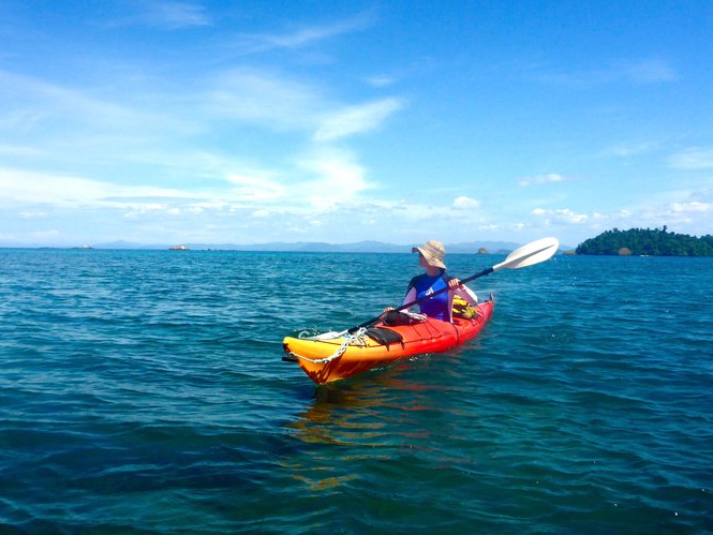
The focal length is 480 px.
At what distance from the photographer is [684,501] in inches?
176

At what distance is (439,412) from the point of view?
7.01 m

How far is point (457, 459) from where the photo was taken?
5.40m

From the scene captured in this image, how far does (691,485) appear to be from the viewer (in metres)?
4.76

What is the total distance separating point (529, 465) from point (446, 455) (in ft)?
2.94

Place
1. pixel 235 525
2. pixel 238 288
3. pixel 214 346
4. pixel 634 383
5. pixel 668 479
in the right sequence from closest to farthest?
1. pixel 235 525
2. pixel 668 479
3. pixel 634 383
4. pixel 214 346
5. pixel 238 288

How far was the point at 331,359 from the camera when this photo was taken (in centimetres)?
771

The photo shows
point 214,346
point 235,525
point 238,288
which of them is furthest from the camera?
point 238,288

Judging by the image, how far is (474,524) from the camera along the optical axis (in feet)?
13.5

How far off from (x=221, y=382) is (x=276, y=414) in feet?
6.34

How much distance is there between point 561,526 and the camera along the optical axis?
4.09m

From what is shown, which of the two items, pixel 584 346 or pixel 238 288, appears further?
pixel 238 288

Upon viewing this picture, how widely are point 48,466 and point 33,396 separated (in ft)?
9.05

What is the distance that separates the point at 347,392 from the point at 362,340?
1.02 meters

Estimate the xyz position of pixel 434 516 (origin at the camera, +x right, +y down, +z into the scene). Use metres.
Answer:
(0.70, 2.21, 4.26)

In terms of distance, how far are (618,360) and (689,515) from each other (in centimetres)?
644

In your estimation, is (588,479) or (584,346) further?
(584,346)

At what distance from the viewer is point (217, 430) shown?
604 centimetres

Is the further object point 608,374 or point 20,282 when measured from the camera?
point 20,282

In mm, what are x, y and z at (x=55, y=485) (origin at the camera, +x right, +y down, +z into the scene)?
(-2890, 2092, 4673)

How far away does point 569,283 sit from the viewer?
34.2 meters

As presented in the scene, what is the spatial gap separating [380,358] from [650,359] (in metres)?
6.10

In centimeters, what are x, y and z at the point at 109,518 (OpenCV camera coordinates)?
(-209, 213, 411)
